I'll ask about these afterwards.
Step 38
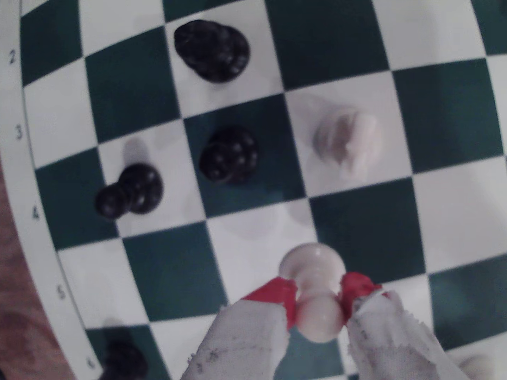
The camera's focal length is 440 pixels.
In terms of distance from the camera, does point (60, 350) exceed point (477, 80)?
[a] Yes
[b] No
[a] Yes
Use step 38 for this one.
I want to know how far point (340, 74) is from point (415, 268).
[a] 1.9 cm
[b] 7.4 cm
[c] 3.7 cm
[b] 7.4 cm
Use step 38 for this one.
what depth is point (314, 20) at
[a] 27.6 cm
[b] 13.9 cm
[b] 13.9 cm
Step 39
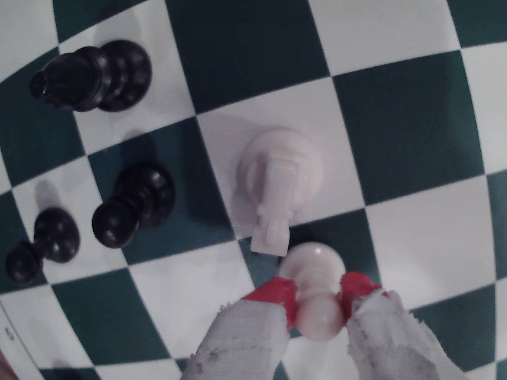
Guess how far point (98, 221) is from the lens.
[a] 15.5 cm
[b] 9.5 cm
[b] 9.5 cm
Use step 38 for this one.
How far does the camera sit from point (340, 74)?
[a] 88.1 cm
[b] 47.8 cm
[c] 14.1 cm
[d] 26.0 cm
[c] 14.1 cm
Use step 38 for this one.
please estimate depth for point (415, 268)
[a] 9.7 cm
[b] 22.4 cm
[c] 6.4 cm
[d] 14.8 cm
[d] 14.8 cm
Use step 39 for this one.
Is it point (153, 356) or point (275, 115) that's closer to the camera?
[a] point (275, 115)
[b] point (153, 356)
[a] point (275, 115)
